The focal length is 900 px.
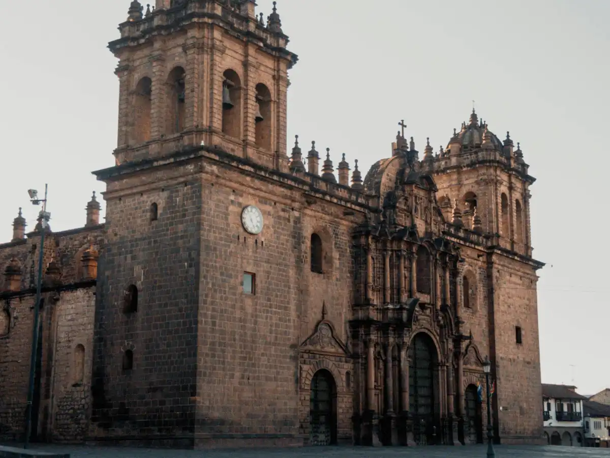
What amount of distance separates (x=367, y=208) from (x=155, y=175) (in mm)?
9797

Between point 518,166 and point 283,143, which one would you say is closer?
point 283,143

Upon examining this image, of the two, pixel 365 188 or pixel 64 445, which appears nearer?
pixel 64 445

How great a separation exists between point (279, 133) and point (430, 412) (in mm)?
13617

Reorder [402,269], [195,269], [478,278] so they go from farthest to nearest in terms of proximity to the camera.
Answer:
[478,278]
[402,269]
[195,269]

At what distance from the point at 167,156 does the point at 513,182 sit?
23276mm

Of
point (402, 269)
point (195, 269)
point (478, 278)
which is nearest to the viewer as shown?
point (195, 269)

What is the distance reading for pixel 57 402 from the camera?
100 ft

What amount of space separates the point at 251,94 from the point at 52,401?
12.4 m

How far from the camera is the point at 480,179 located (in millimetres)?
44500

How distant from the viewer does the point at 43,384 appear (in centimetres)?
3127

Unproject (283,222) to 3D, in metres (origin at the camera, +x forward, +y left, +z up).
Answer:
(29.84, 0.70, 0.21)

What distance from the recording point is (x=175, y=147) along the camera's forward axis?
2797cm

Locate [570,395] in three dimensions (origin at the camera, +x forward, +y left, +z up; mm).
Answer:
(77062, -22659, -14230)

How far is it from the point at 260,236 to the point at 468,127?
2137 cm

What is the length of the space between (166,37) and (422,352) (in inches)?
639

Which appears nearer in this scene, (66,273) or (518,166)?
(66,273)

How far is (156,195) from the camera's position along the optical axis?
2791 centimetres

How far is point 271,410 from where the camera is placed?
92.4ft

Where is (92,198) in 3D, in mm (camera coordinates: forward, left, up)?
(38688, 9129, 1298)

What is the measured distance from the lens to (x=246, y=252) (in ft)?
92.1

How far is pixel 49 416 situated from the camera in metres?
30.7

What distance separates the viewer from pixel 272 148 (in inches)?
1190
